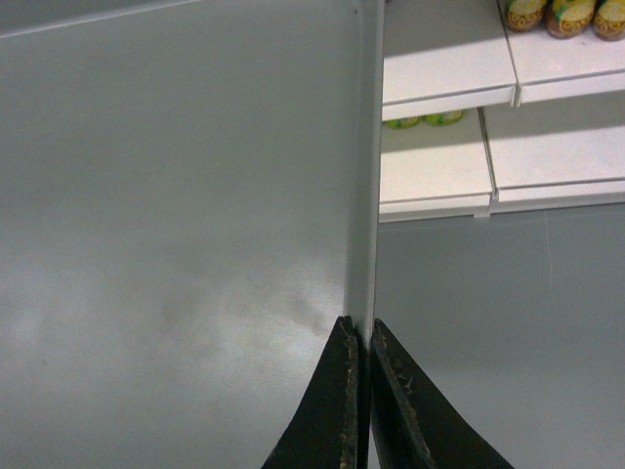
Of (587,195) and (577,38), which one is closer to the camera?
(577,38)

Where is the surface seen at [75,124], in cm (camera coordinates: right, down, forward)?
(-9.8, -4.7, 15.7)

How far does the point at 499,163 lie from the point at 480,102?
23.5 centimetres

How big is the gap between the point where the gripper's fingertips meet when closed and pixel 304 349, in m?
0.016

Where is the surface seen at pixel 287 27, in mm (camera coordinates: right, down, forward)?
(-12, -80, 146)

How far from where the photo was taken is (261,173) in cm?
12.8

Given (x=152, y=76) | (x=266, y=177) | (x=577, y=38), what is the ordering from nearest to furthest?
(x=266, y=177) → (x=152, y=76) → (x=577, y=38)

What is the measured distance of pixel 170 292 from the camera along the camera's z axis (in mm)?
122

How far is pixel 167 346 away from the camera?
11.7 centimetres

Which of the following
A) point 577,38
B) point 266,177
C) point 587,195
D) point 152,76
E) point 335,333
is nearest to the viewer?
point 335,333

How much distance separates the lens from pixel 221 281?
0.119 meters

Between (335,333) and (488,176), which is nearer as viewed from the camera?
(335,333)

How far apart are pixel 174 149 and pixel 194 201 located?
0.024m

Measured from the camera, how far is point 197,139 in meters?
0.138

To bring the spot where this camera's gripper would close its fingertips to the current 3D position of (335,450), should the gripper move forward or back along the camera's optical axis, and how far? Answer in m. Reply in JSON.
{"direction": "back", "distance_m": 0.040}

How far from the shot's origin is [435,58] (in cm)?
76.0

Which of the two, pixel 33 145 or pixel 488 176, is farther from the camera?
pixel 488 176

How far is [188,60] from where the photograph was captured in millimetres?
152

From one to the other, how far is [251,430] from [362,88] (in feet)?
0.366

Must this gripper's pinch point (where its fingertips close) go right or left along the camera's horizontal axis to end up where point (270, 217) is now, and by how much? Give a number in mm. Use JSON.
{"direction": "left", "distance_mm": 24}

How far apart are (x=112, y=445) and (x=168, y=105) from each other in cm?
11.5

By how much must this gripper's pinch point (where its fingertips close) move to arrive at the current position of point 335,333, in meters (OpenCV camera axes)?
(-0.006, -0.003, -0.013)

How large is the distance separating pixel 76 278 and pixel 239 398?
0.234 ft

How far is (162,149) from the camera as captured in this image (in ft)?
0.461

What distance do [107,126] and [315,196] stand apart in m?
0.092

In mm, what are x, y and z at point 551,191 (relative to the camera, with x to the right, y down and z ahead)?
(514, -113, 874)

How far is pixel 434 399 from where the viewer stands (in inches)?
2.80
